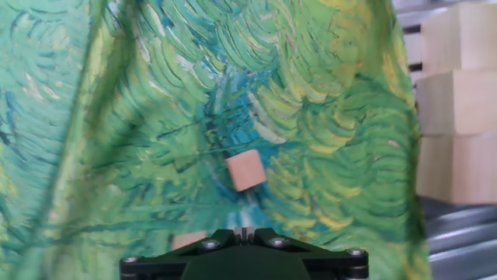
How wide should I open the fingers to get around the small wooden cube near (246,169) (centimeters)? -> 3.0
